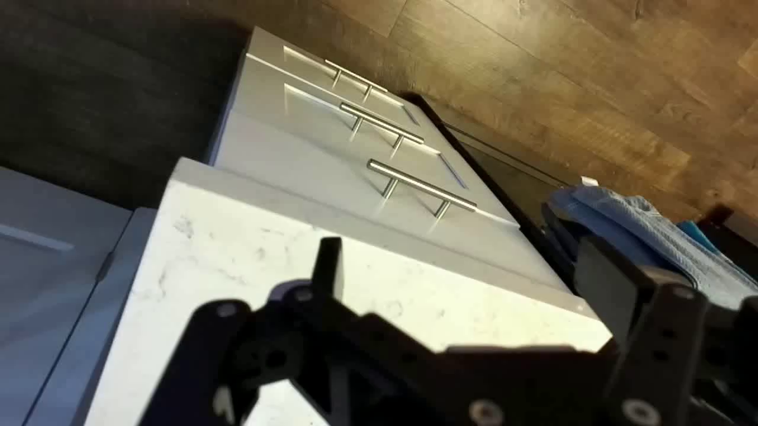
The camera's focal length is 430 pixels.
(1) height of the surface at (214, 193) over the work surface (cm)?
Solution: approx. 0.0 centimetres
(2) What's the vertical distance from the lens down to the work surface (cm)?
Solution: approx. 29.3 centimetres
